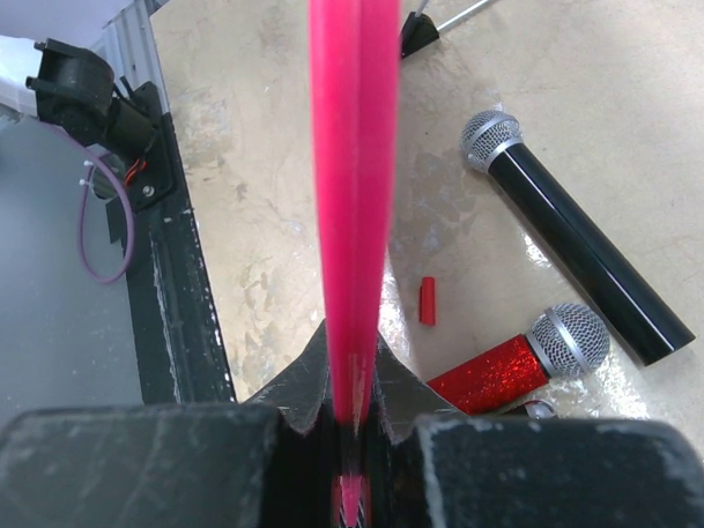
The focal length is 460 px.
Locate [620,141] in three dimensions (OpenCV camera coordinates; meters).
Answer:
(0.213, -0.097, 0.358)

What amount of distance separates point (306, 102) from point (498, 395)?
37.2 centimetres

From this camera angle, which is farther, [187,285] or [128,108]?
[128,108]

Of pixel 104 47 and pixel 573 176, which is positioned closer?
pixel 573 176

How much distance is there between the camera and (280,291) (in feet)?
1.490

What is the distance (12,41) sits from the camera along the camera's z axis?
1.528ft

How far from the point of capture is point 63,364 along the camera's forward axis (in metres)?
0.554

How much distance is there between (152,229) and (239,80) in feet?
0.707

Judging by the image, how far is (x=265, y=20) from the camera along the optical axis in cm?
58.8

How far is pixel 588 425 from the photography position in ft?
0.130

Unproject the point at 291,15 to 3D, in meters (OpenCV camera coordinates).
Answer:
(-0.075, -0.309, 0.569)

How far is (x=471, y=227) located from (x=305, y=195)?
6.97 inches

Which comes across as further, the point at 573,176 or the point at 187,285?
the point at 187,285

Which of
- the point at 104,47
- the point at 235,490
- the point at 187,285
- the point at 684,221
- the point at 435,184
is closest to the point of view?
the point at 235,490

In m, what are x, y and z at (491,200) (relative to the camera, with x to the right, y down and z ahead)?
(0.119, -0.054, 0.389)

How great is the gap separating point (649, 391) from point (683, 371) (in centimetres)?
2.5

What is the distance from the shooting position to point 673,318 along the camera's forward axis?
288 mm

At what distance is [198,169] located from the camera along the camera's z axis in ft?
1.833

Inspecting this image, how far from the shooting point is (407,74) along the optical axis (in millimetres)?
467

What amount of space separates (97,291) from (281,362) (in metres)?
0.291

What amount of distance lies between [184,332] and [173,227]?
133 millimetres

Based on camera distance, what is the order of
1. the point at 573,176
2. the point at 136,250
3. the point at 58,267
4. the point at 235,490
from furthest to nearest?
1. the point at 58,267
2. the point at 136,250
3. the point at 573,176
4. the point at 235,490

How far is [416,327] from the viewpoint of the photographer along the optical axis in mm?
383
